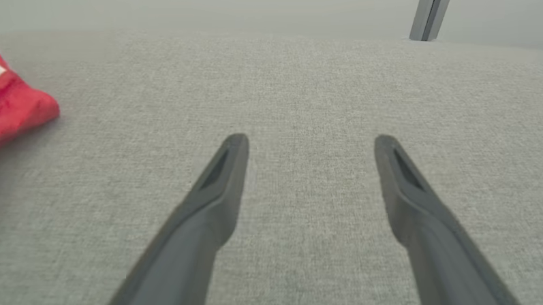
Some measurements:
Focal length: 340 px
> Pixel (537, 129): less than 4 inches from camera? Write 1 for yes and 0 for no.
0
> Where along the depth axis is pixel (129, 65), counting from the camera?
Approximately 12 inches
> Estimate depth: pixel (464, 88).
Approximately 11 inches
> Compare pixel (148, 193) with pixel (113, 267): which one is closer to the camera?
Pixel (113, 267)
